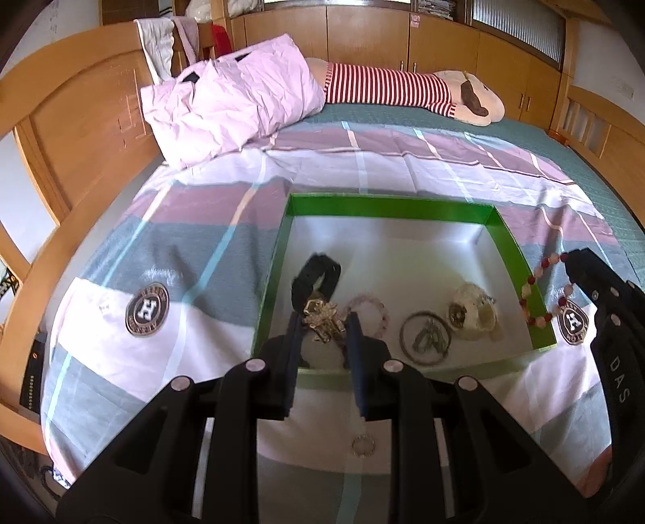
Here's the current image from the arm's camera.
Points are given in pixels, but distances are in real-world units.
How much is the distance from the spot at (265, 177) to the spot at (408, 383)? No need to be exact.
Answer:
18 in.
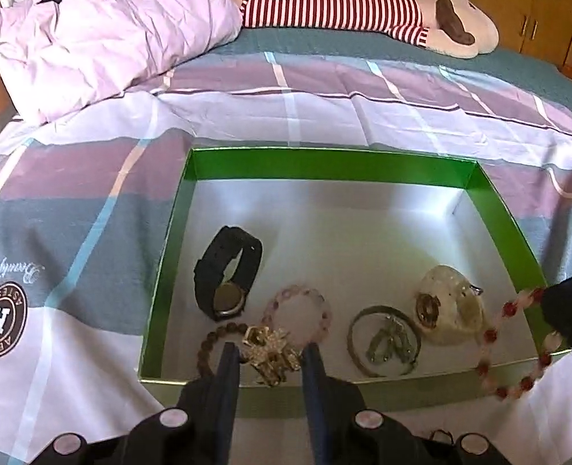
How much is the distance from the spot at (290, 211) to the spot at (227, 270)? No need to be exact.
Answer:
4 in.
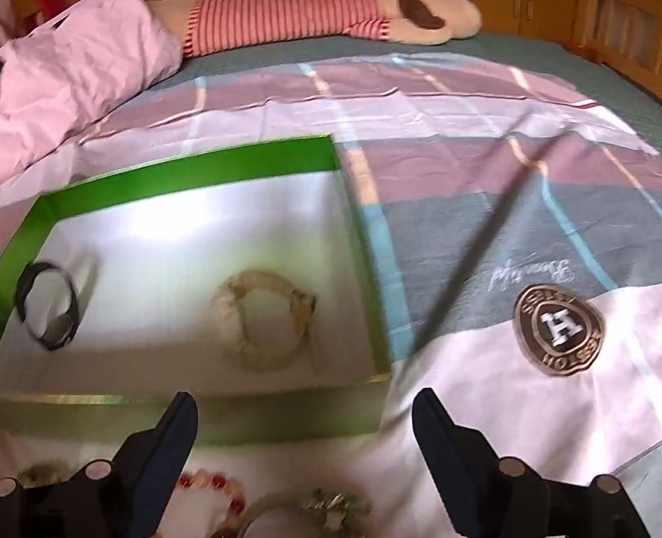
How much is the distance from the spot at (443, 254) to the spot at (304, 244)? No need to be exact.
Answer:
4 in.
